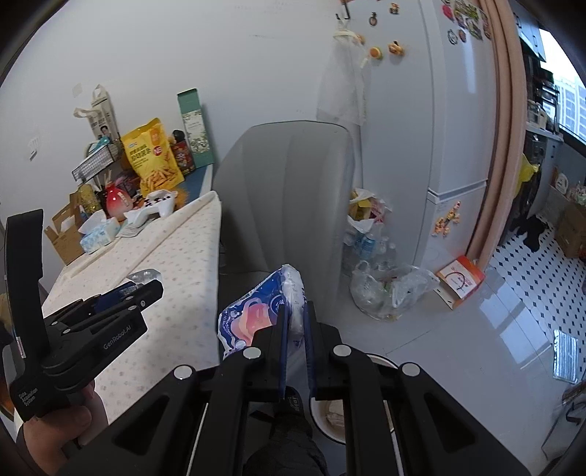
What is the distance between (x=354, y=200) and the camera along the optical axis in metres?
1.09

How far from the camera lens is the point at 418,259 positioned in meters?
0.92

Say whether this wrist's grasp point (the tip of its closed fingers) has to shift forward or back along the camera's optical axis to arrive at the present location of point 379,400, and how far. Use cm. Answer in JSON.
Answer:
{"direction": "back", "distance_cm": 7.6}

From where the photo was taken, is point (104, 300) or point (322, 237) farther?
point (322, 237)

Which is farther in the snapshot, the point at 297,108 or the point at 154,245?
the point at 297,108

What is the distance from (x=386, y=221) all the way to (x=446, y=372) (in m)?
0.81

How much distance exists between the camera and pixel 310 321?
0.10 m

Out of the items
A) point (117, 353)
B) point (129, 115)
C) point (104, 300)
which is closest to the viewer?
point (117, 353)

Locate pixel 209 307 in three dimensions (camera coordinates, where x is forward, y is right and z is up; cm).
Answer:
(32.3, -12.9, -8.6)

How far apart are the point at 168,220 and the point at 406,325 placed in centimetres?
105.7

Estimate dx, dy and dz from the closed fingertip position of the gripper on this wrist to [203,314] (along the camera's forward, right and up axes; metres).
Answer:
(0.175, -0.133, -0.056)

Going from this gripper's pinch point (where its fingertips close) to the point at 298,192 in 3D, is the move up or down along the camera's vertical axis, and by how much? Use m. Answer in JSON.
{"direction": "up", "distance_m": 0.175}

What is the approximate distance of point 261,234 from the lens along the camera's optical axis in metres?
0.68

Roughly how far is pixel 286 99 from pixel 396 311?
3.583 feet

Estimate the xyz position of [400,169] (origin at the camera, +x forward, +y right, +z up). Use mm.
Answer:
(834, 459, 349)

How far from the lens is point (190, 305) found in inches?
12.36

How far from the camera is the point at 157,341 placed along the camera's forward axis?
0.879 feet

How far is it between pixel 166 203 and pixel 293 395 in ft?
2.73

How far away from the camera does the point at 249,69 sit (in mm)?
724

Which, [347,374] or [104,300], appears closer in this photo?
[347,374]

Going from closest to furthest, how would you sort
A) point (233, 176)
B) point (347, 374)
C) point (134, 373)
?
point (347, 374) < point (134, 373) < point (233, 176)

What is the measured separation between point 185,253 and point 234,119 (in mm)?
739

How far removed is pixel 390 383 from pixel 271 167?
57.7cm

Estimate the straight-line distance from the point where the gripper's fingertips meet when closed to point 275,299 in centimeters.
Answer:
1.9

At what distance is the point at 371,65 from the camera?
656 mm

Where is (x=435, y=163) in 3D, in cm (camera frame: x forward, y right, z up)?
(63.5, 50.5, 31.2)

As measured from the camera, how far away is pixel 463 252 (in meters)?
1.03
